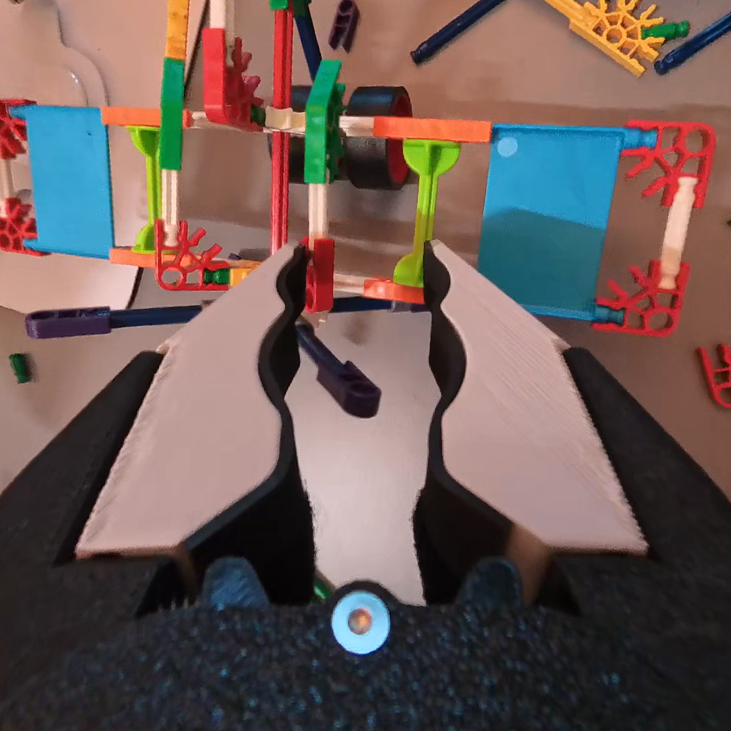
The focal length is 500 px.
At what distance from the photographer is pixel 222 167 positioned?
25.5cm

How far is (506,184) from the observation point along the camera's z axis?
0.15 meters

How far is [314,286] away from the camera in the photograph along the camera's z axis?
0.15m

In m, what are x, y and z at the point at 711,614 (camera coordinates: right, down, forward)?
(0.038, 0.026, 0.059)

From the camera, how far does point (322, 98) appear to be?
13.1cm

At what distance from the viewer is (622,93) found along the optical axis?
0.20m

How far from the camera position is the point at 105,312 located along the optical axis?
155 mm

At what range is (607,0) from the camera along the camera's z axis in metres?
0.19

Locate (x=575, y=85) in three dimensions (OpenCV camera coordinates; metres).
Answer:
(0.091, -0.125, 0.202)

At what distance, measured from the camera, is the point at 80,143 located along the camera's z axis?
0.17 meters

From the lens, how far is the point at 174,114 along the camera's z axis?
13.7 centimetres
